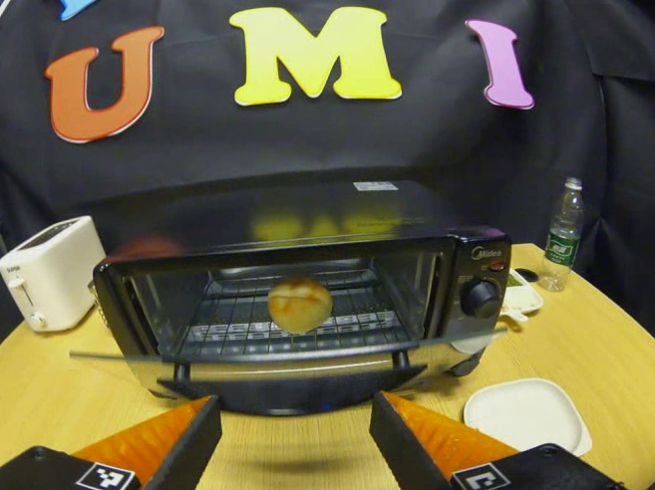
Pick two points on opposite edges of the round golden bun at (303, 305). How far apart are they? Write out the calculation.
Actual size ~ 6.8 cm
Edge pixels: (267, 305), (332, 305)
Size in pixels = 332 - 267 = 65 px
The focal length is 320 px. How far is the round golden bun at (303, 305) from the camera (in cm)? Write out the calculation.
Depth = focal length * actual size / size in pixels = 320 * 6.8 / 65 = 33.5 cm
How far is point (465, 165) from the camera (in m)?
0.596
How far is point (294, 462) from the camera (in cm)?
24.6
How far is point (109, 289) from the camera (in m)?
0.220
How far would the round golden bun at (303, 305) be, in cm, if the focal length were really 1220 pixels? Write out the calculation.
Depth = focal length * actual size / size in pixels = 1220 * 6.8 / 65 = 127.6 cm
